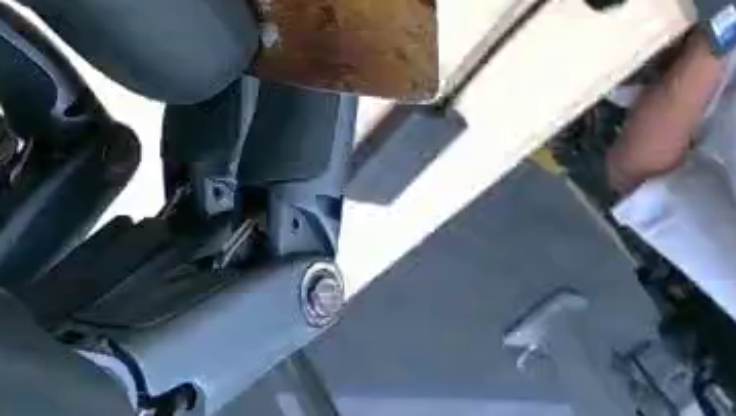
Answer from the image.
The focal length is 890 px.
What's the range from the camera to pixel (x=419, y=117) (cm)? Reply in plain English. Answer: Relative to the camera, pixel (x=419, y=117) sits at a depth of 48.0 centimeters.
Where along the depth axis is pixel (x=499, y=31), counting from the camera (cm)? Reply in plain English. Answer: The camera is separated from pixel (x=499, y=31) by 48.1 centimeters.
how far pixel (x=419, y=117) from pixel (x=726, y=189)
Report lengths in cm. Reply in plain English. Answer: Taking depth into account, pixel (x=419, y=117) and pixel (x=726, y=189) are 59.0 centimeters apart.
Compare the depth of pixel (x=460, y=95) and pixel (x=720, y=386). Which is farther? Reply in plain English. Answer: Checking pixel (x=460, y=95) against pixel (x=720, y=386), the farther from the camera turns out to be pixel (x=720, y=386).
